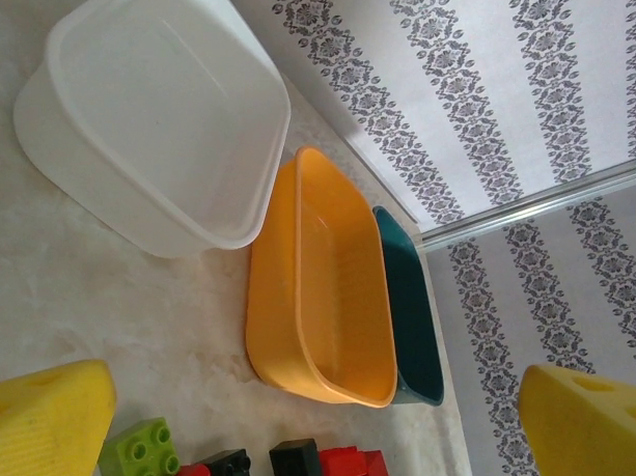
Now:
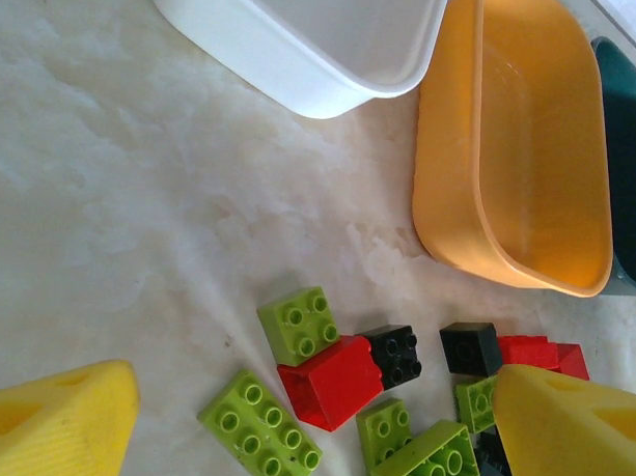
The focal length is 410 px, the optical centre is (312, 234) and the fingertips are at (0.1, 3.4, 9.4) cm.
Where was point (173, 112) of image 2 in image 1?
[26, 248]
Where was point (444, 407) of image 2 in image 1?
out of view
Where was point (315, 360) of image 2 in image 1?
out of view
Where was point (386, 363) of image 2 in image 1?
out of view
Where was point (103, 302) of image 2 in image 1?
out of view
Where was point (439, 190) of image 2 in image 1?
[268, 322]
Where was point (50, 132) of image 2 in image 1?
out of view
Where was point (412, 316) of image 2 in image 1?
[245, 439]
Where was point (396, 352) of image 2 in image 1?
out of view
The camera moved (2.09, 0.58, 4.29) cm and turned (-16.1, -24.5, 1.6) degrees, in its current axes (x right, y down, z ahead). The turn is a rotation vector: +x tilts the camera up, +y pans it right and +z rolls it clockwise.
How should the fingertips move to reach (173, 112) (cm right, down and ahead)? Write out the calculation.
Match in image 1: (26, 248)
Lens distortion: small
Corrected for the turn = (26, 248) rotated by (16.1, 24.5, -1.6) degrees = (232, 141)
Disparity in x = 232 − 173 = 59 px
Pixels from centre = 232 − 312 = -80 px
Depth = (focal length × move right − pixels from centre × move ahead) ÷ disparity = (410 × 2.09 − (-80) × 4.29) ÷ 59 = (856.9 − (-343.2)) ÷ 59 = 1200.1 ÷ 59 = 20.3 cm
Right of the camera = (x − centre x) × depth ÷ focal length = (173 − 312) × 20.3 ÷ 410 = -6.9 cm
Down from the camera = (y − centre y) × depth ÷ focal length = (112 − 234) × 20.3 ÷ 410 = -6.0 cm
From the fingertips = (right, down, depth) − fingertips = (-6.9, -6.0, 20.3) − (0.1, 3.4, 9.4) = (-7.0, -9.4, 10.9) cm
Would closing now pinch that exact spot? no
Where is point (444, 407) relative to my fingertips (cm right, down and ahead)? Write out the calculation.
Match in image 1: out of view, so can't triangulate
Estimated depth ≈ 28.0 cm
Right of the camera = (x − centre x) × depth ÷ focal length = (444 − 312) × 28.0 ÷ 410 = 9.0 cm
Down from the camera = (y − centre y) × depth ÷ focal length = (407 − 234) × 28.0 ÷ 410 = 11.8 cm
From the fingertips = (right, down, depth) − fingertips = (9.0, 11.8, 28.0) − (0.1, 3.4, 9.4) = (8.9, 8.4, 18.6) cm
Would closing now pinch that exact spot? no
